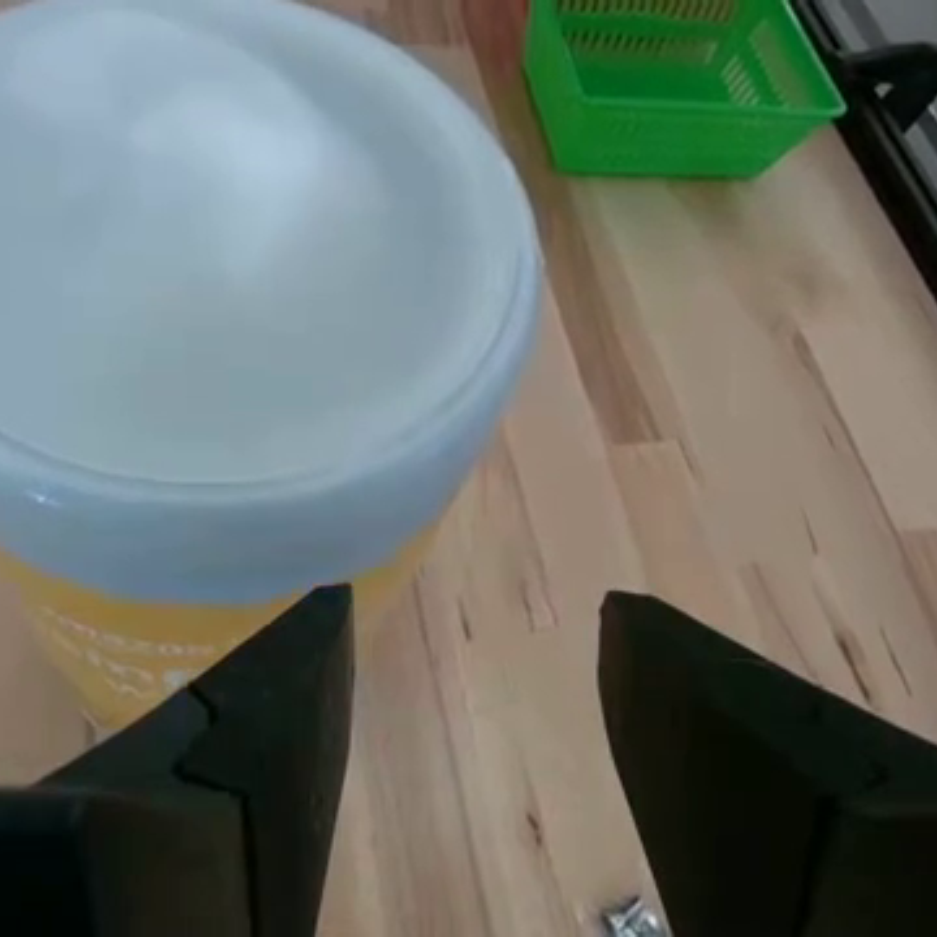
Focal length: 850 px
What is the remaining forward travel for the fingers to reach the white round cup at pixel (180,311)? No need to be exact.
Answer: Looks like 2 cm.
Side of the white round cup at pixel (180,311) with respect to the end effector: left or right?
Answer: Left, that's it.
